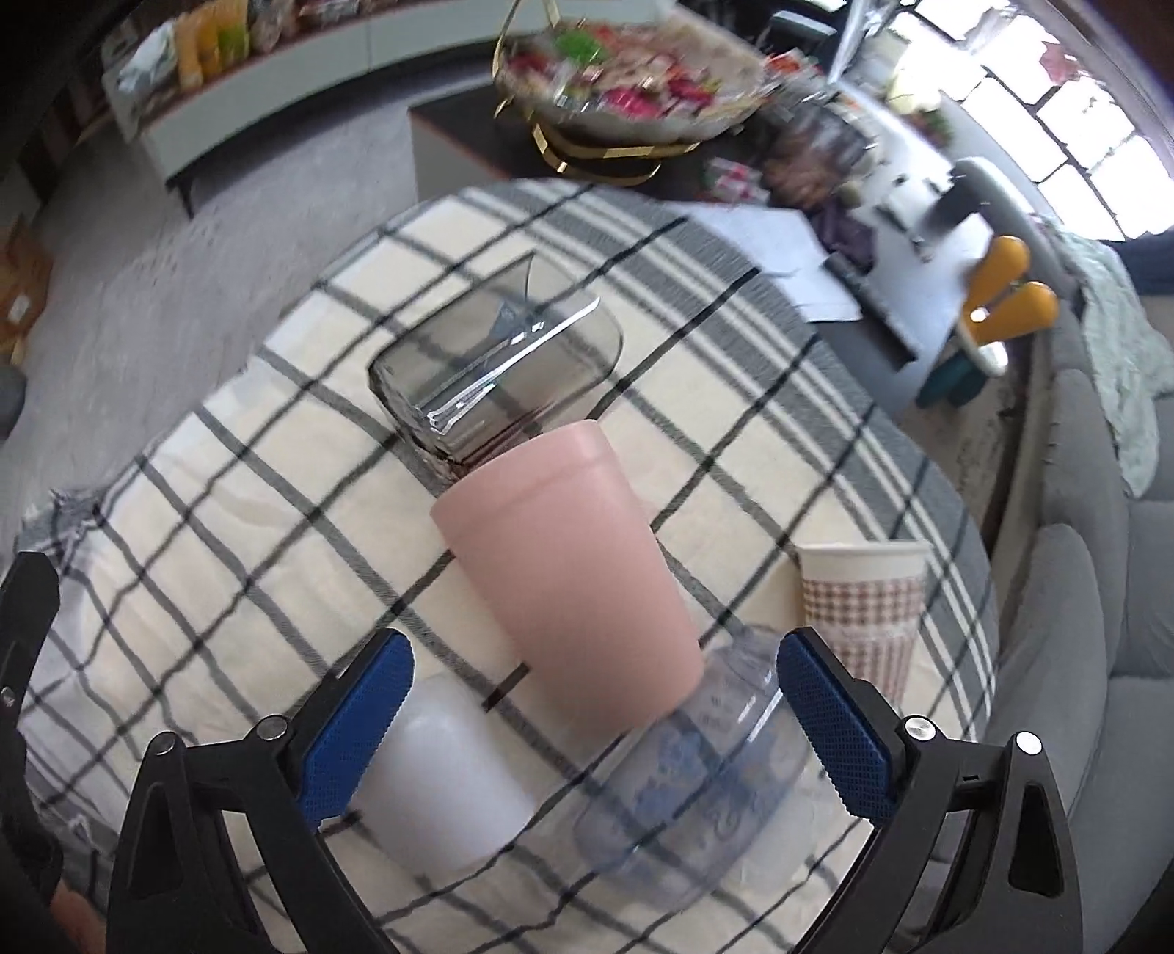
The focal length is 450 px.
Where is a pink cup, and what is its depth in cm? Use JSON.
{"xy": [548, 531], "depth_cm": 14.3}
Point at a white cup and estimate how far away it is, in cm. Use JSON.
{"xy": [438, 796], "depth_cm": 11.9}
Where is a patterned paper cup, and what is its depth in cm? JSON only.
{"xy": [862, 591], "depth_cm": 17.0}
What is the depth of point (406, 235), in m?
0.23
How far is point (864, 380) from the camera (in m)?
0.39
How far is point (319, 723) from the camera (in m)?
0.07
